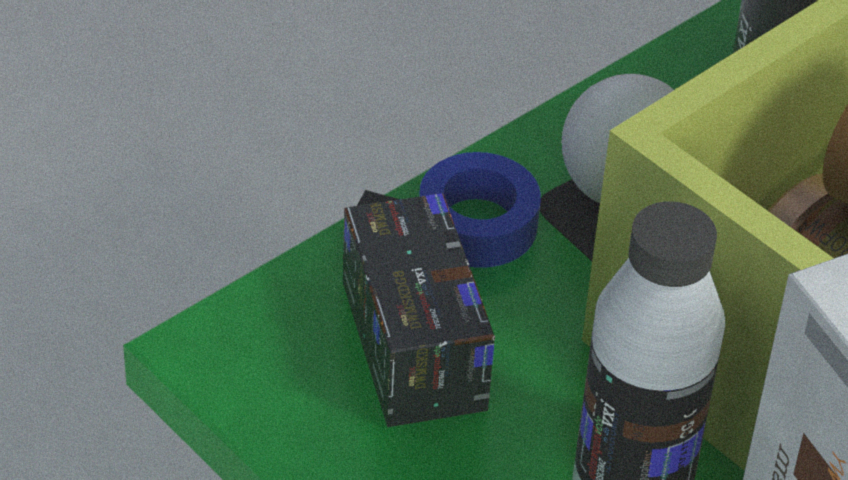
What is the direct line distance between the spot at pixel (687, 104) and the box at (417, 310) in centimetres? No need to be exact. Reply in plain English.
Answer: ~13 cm
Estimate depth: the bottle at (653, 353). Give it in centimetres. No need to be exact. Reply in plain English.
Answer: About 82 cm from the camera.
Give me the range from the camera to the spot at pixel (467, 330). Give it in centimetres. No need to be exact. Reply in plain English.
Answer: It's roughly 90 cm from the lens.
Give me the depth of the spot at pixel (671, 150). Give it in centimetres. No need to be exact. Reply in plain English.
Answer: Roughly 87 cm from the viewpoint.
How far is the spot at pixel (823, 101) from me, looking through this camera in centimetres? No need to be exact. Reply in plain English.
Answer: The spot at pixel (823, 101) sits about 96 cm away.
